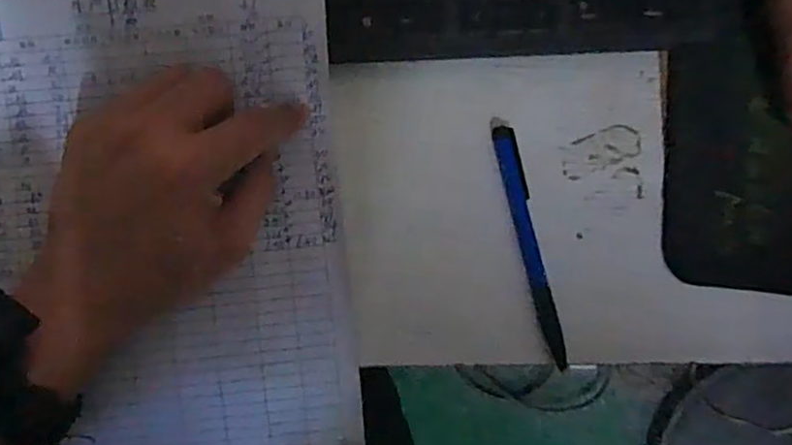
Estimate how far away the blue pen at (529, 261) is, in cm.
35.2
